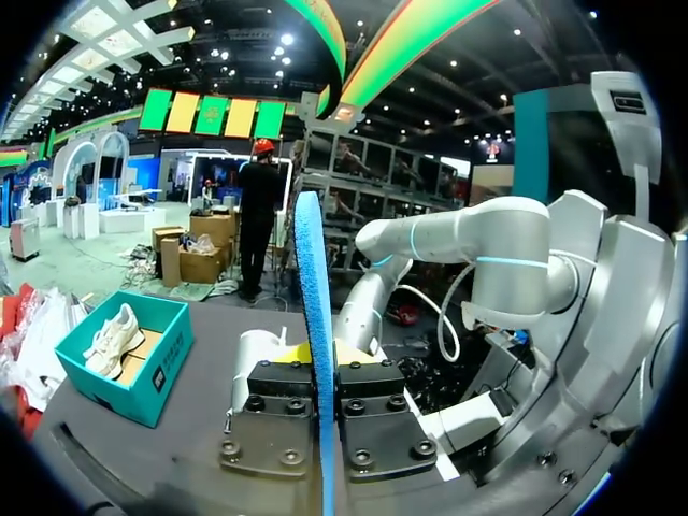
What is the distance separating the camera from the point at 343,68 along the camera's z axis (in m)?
3.872

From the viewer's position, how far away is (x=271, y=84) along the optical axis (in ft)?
17.277

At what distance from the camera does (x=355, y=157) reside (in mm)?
2015

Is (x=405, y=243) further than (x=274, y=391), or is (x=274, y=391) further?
(x=405, y=243)

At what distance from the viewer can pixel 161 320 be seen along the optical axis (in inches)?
21.95

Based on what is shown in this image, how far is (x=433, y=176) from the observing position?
2.227 m

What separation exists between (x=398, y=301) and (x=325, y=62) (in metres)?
5.227

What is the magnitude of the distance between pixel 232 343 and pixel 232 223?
2.733 metres

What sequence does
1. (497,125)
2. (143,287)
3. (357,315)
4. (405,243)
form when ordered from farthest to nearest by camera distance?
(497,125) → (143,287) → (357,315) → (405,243)

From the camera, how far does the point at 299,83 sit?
5.234 meters

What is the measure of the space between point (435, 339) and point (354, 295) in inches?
78.85

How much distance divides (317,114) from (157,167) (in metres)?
5.108

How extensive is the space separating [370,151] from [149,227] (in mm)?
4546

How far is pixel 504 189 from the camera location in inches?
199.81

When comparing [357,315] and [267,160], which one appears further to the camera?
[267,160]

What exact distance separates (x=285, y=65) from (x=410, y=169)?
5.138m

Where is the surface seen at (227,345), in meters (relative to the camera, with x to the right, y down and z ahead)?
(-0.345, 0.290, 0.637)

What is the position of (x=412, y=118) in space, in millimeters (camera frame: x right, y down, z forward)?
(2585, -4565, 6287)

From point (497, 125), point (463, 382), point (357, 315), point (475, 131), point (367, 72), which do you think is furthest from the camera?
point (475, 131)

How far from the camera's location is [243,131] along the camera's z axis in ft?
18.513

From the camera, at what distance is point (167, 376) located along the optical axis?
0.383 m

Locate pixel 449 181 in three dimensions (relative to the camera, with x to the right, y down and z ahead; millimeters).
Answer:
(1316, -852, 2269)

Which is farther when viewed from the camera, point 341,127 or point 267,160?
point 341,127
